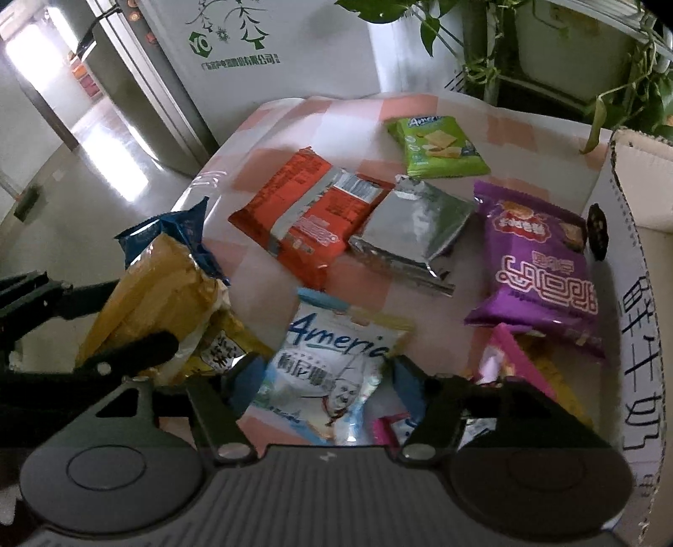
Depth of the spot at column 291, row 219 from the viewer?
19.5 centimeters
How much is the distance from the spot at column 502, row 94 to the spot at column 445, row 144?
35.7 centimeters
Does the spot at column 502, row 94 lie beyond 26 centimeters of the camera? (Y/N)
Y
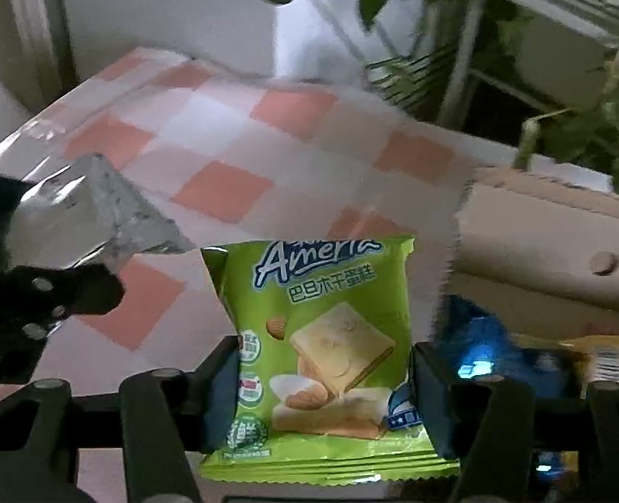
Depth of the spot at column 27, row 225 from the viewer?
19.3 centimeters
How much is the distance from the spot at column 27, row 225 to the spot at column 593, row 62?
54.7 centimeters
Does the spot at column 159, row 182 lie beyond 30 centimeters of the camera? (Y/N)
Y
